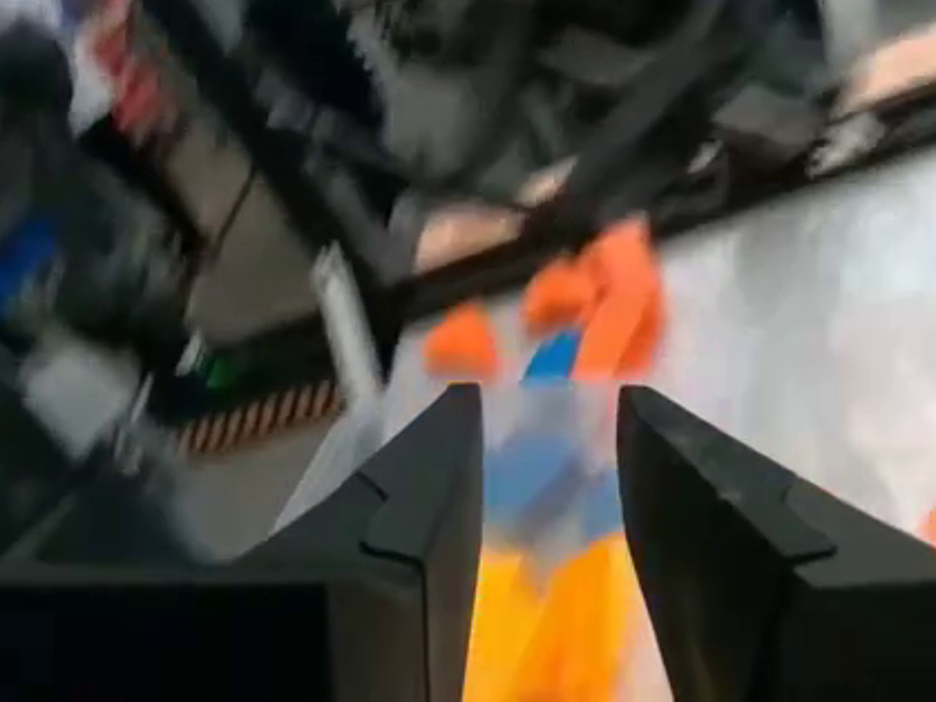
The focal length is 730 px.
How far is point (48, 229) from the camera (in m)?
0.660
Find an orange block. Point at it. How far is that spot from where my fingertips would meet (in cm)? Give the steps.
Where the fingertips would meet: pixel (550, 419), depth ≈ 10.9 cm
Orange block: pixel (461, 345), depth ≈ 58.4 cm
Ahead = object depth - fingertip depth = 58.4 - 10.9 = 47.5 cm
Right of the fingertips ≈ -2.6 cm
Down from the fingertips ≈ 2.1 cm
Distance = √(ahead² + right² + down²) = √(47.5² + (-2.6)² + 2.1²) = 47.6 cm
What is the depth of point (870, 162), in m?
0.578
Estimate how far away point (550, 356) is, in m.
0.533
